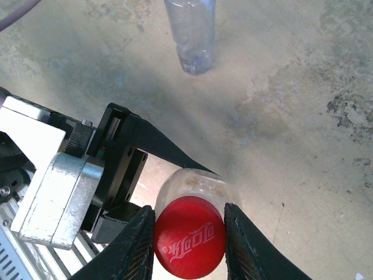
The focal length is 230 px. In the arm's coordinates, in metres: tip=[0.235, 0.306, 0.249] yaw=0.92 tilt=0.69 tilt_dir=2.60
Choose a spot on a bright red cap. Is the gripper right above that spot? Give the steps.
Bright red cap: pixel (189, 236)
Spot straight below the gripper: (190, 216)
Gap right in the picture ≈ 0.001 m
Gap up in the picture ≈ -0.007 m
Picture right, in the arm's axes = (cos(yaw), sin(yaw)) = (cos(0.92), sin(0.92)) = (0.606, 0.796)
Picture up, in the arm's axes = (-sin(yaw), cos(yaw)) = (-0.796, 0.606)
Move = gap right × picture right + gap up × picture up = 0.001 × (0.606, 0.796) + (-0.007) × (-0.796, 0.606) = (0.006, -0.003) m
Target = tip + move = (0.235, 0.306) + (0.006, -0.003) = (0.241, 0.303) m
Length of the move = √(0.006² + (-0.003)²) = 0.007 m
Lined up (within 0.02 m)? 0.007 < 0.02, so yes
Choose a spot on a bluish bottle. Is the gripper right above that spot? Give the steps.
Bluish bottle: pixel (192, 35)
Spot straight below the gripper: (190, 216)
Gap right in the picture ≈ -0.008 m
Gap up in the picture ≈ 0.182 m
Picture right, in the arm's axes = (cos(yaw), sin(yaw)) = (cos(0.92), sin(0.92)) = (0.606, 0.796)
Picture up, in the arm's axes = (-sin(yaw), cos(yaw)) = (-0.796, 0.606)
Move = gap right × picture right + gap up × picture up = -0.008 × (0.606, 0.796) + 0.182 × (-0.796, 0.606) = (-0.150, 0.104) m
Target = tip + move = (0.235, 0.306) + (-0.150, 0.104) = (0.085, 0.410) m
Length of the move = √((-0.150)² + 0.104²) = 0.183 m
Lined up (within 0.02 m)? 0.183 ≥ 0.02, so no
